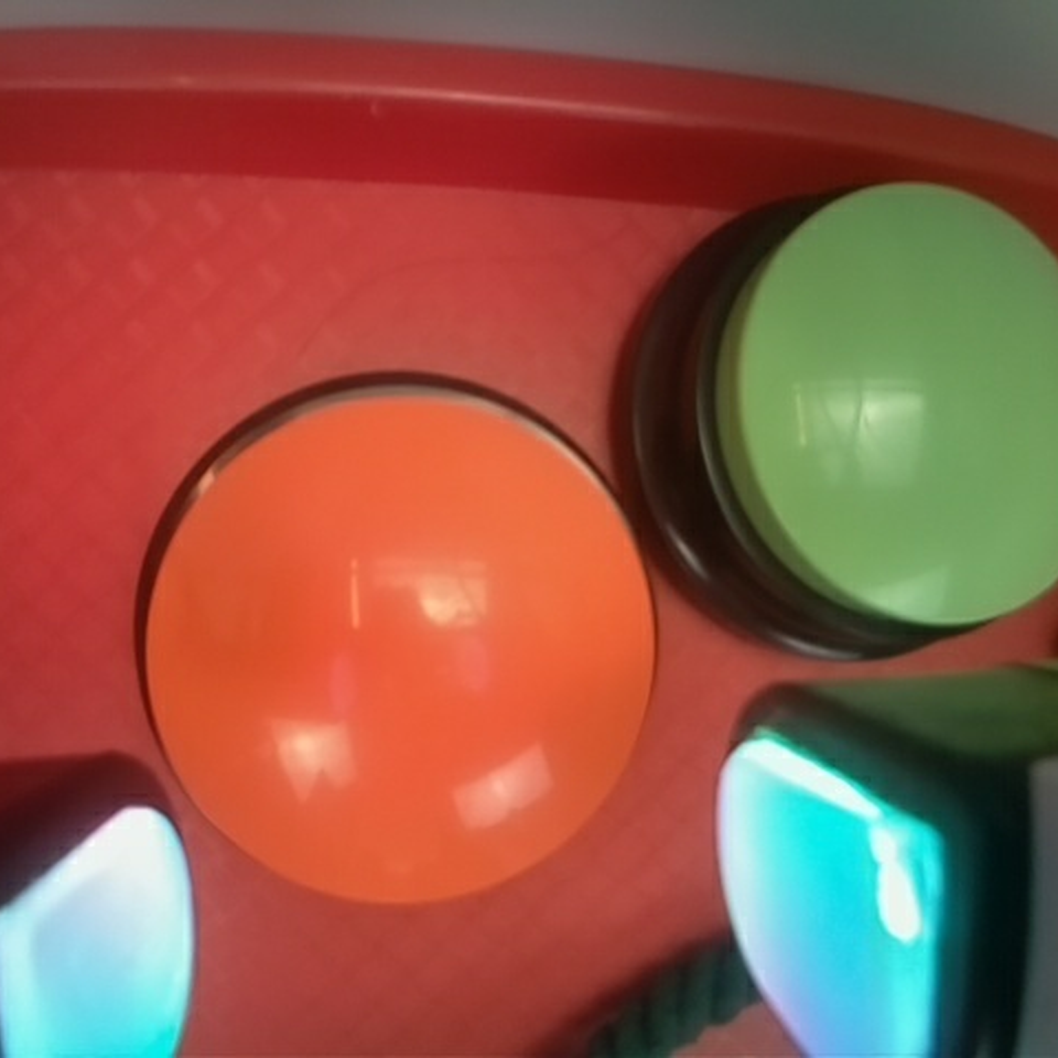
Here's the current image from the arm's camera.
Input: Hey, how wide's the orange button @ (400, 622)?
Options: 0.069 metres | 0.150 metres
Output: 0.069 metres
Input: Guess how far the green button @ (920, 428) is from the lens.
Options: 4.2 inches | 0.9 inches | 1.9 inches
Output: 4.2 inches
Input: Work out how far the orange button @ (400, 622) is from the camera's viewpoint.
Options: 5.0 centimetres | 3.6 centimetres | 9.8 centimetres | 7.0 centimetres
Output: 9.8 centimetres
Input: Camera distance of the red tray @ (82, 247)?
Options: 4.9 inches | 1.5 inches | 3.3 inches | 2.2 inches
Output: 4.9 inches
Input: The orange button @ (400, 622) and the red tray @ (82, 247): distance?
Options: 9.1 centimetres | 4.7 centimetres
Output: 9.1 centimetres
